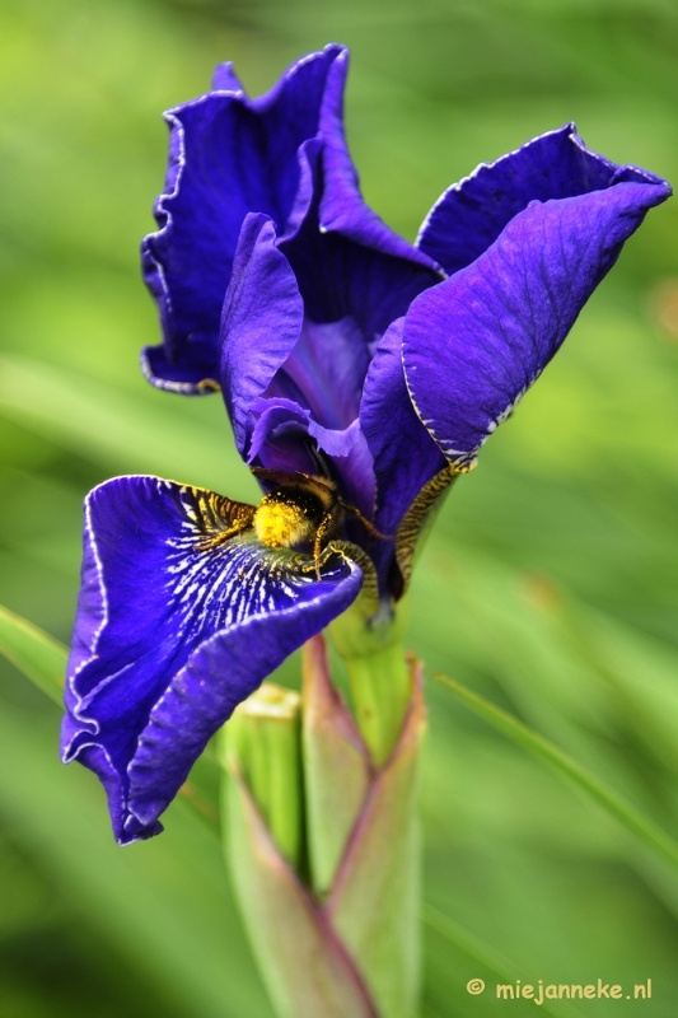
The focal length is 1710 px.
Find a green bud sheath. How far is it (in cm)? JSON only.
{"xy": [326, 765], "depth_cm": 18.1}
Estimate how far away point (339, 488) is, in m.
0.180
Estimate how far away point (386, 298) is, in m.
0.187
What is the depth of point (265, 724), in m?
0.184
